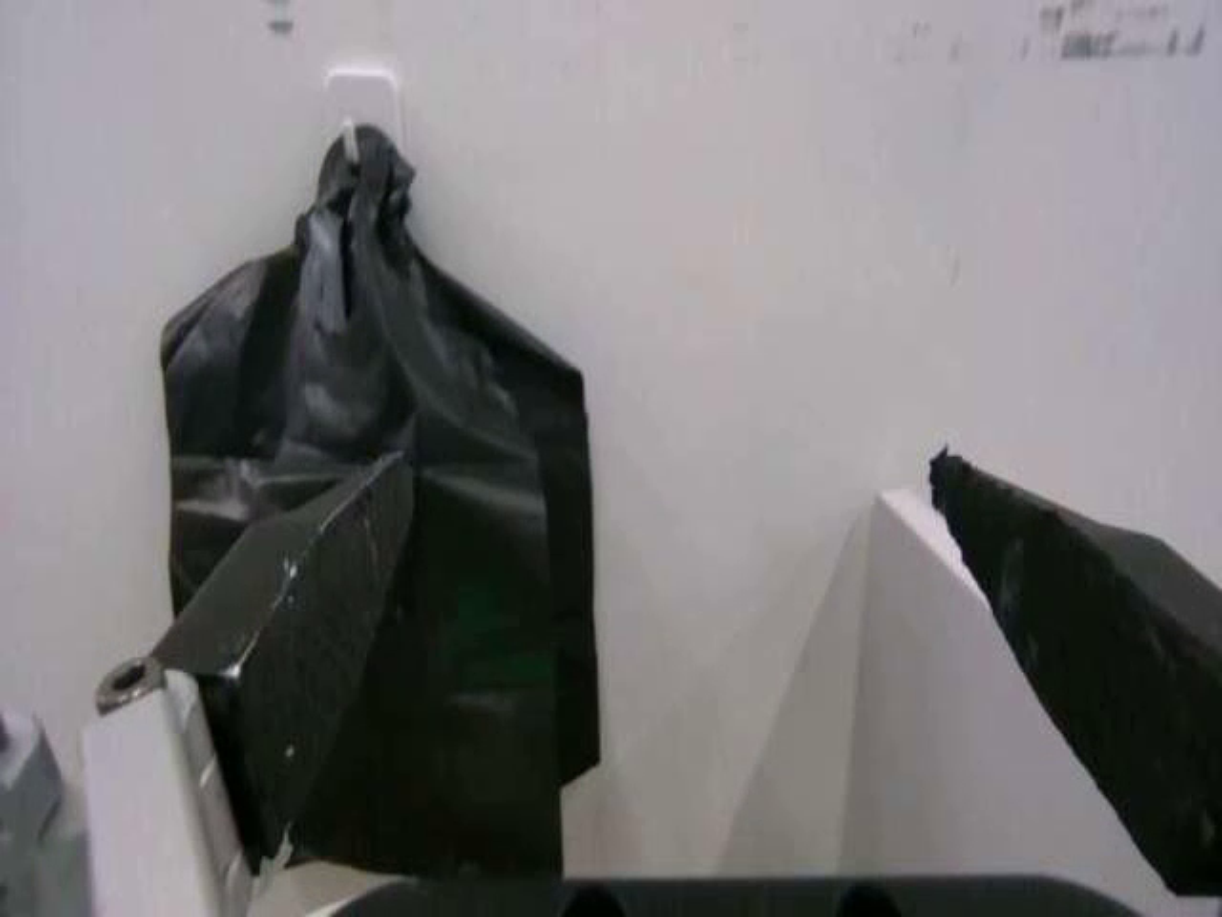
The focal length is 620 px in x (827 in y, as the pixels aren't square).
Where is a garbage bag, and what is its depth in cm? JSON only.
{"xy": [337, 354], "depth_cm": 39.3}
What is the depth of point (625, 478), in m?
0.497
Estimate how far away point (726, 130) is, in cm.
44.2
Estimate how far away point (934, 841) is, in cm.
43.9
